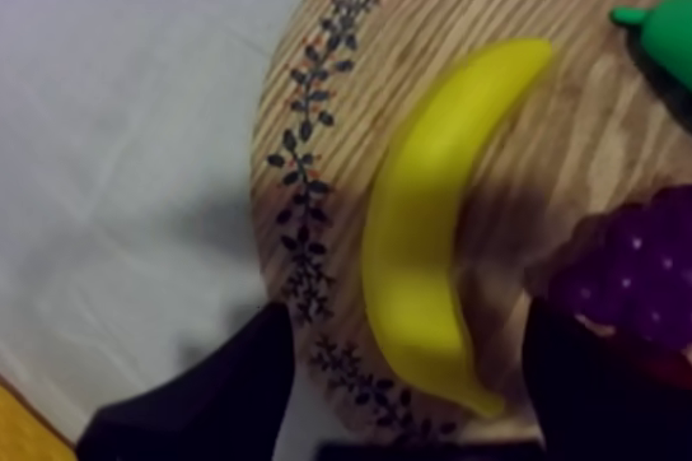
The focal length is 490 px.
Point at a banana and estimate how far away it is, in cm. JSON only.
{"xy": [445, 212], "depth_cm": 17.7}
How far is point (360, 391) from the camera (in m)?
0.206
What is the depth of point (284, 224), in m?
0.203
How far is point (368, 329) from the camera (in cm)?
20.4
